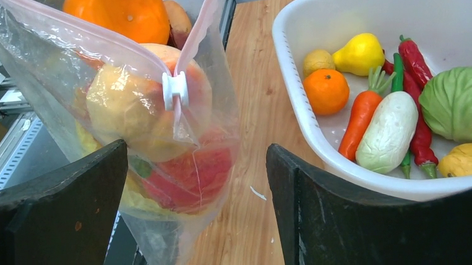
How far left or right should I steer the arm to line up with the cabbage at [445, 98]?
=> Relative to the jaws, the side-to-side position of the cabbage at [445, 98] is 0.307 meters to the right.
Straight-line distance, gripper fingertips to the orange fruit at [326, 89]?
=> Distance from the claw tips to the orange fruit at [326, 89] is estimated at 0.328 meters.
Along the approach axis only, how far from the fingertips to the cabbage at [445, 98]?
=> Looking down the gripper's axis, the fingertips are behind the cabbage at [445, 98] by 0.148 meters.
